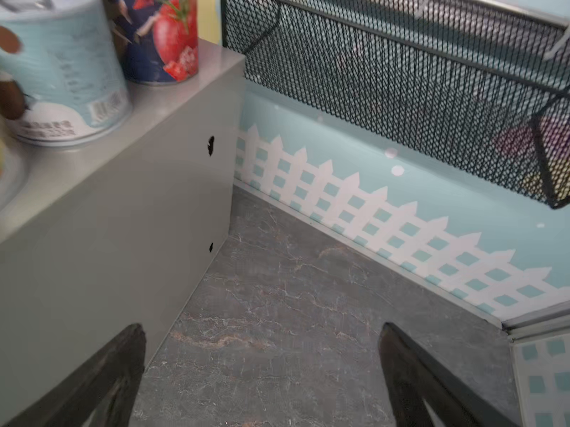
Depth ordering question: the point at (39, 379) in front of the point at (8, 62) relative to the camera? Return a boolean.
False
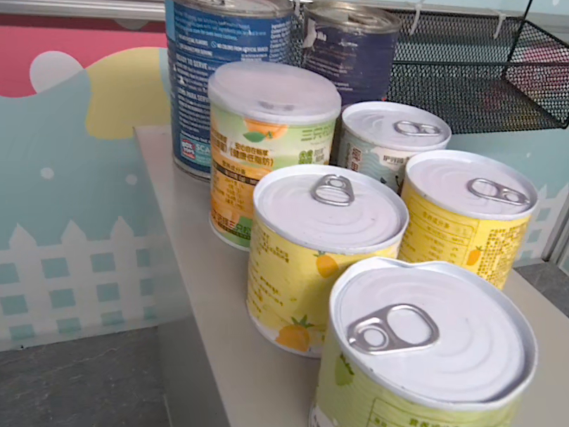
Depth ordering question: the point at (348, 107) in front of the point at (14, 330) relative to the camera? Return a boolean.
True
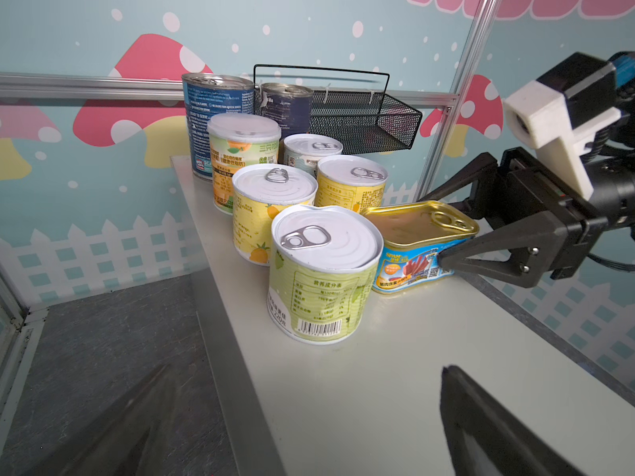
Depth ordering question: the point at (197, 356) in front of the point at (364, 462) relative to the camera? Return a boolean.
False
